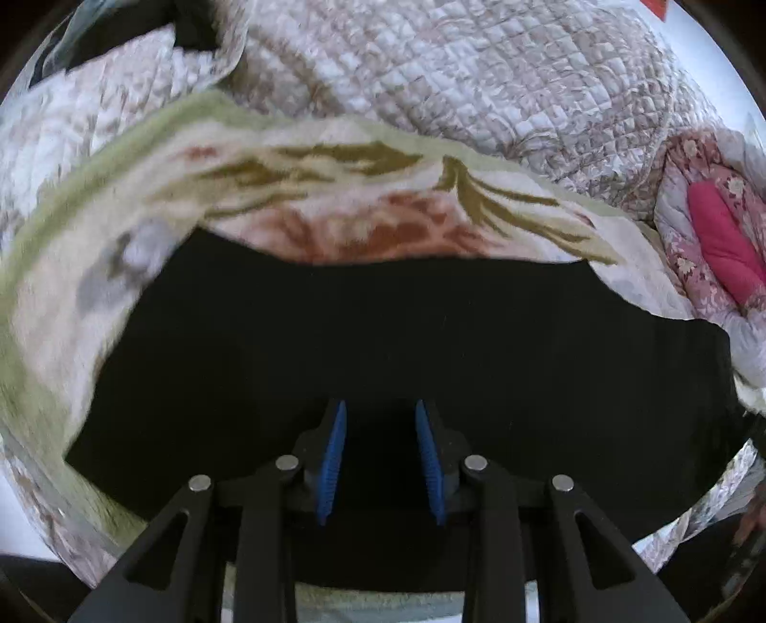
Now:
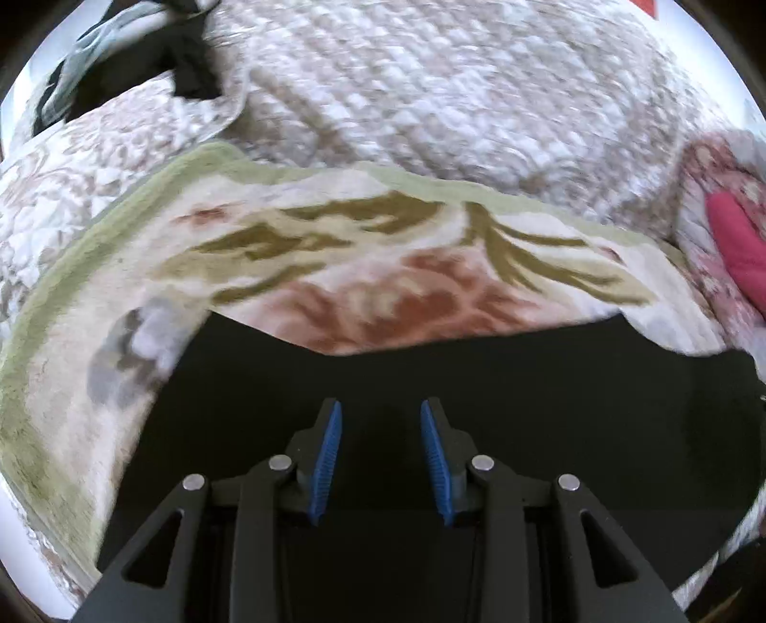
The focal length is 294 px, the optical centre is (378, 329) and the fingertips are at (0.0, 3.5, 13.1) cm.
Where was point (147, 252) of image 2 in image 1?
[142, 182]
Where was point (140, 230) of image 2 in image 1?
[136, 164]
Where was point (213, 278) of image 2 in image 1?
[204, 200]
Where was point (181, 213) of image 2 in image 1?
[175, 150]
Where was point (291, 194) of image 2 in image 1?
[281, 137]
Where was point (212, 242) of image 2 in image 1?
[204, 171]
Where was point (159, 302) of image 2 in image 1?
[151, 220]
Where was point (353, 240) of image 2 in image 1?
[336, 178]
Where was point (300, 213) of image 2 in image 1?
[288, 152]
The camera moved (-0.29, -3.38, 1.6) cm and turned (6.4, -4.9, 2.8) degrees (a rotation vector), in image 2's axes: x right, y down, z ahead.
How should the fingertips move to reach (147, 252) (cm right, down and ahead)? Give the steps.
Same point in image 1: (142, 182)
Lens distortion: too large to triangulate
Estimated depth ≈ 19.3 cm
Right of the camera ≈ -20.3 cm
Down from the camera ≈ -6.7 cm
Offset = (right, down, depth) − fingertips = (-20.3, -6.7, 19.3) − (0.0, 3.5, 13.1) = (-20.3, -10.2, 6.2) cm
Between the fingers? no
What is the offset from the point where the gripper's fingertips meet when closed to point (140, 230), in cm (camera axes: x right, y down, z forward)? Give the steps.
Same point in image 1: (136, 164)
Lens distortion: too large to triangulate
Estimated depth ≈ 19.9 cm
Right of the camera ≈ -22.6 cm
Down from the camera ≈ -9.4 cm
Offset = (right, down, depth) − fingertips = (-22.6, -9.4, 19.9) − (0.0, 3.5, 13.1) = (-22.6, -12.9, 6.8) cm
Between the fingers? no
